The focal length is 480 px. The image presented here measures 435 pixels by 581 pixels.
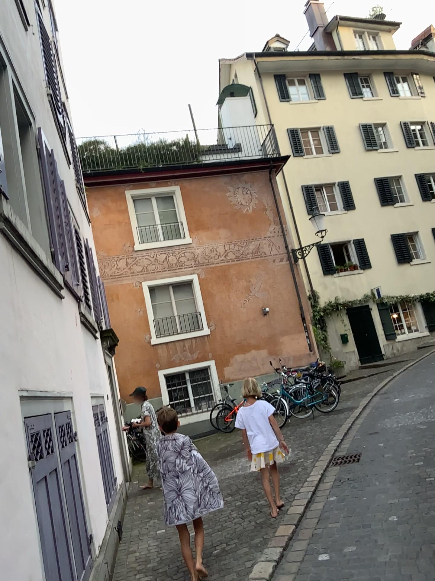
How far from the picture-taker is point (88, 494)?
403 cm

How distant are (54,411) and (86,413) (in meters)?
1.71

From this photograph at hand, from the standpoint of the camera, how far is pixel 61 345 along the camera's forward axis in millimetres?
3723

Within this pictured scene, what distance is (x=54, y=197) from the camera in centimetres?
435

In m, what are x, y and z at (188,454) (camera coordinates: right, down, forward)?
(-0.23, 1.25, 3.67)

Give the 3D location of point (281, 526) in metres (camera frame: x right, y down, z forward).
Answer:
(0.54, 2.06, 4.21)

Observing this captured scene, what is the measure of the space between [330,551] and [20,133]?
12.9ft

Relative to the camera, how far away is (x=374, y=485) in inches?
185

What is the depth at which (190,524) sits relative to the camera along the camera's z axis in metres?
3.58

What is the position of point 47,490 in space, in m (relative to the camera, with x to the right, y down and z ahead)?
(-0.93, 1.09, 2.63)

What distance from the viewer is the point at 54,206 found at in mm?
4316

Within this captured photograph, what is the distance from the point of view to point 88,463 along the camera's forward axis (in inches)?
169

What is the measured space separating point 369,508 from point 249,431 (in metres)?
1.25

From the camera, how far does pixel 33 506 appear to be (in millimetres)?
2256

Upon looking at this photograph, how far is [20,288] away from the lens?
2615 mm
